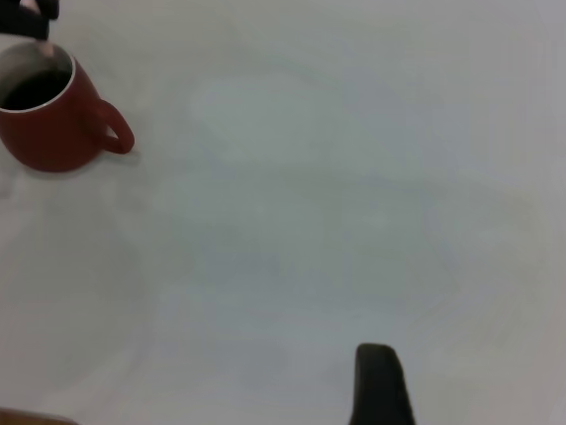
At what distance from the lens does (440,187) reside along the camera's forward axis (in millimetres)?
574

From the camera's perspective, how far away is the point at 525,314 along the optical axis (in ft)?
1.670

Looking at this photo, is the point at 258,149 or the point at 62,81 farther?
the point at 258,149

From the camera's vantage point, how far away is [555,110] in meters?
0.625

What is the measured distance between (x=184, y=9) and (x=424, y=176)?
13.31 inches

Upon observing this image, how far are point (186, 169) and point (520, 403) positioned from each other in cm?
35.3

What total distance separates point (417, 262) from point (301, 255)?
0.335ft

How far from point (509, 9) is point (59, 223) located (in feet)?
1.781

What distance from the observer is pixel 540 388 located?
47.7 centimetres

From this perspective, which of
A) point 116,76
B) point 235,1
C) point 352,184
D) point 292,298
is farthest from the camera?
point 235,1

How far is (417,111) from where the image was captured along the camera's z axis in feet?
2.040

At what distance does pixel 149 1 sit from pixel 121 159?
223 mm

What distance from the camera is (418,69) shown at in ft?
2.137

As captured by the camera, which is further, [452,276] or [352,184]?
[352,184]

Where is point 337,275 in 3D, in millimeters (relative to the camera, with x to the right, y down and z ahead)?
(48, 55, 524)

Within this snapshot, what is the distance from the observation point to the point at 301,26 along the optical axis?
683mm

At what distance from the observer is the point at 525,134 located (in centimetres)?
60.8

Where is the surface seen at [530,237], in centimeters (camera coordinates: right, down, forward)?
(22.2, 2.2, 54.8)

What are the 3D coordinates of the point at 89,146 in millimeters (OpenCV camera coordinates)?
(-181, -62, 565)

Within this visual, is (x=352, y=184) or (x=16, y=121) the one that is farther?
(x=352, y=184)

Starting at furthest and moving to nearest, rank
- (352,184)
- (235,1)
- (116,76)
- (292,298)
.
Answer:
(235,1) → (116,76) → (352,184) → (292,298)

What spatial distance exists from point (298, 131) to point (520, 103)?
9.12 inches

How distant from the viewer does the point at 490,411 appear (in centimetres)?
46.8
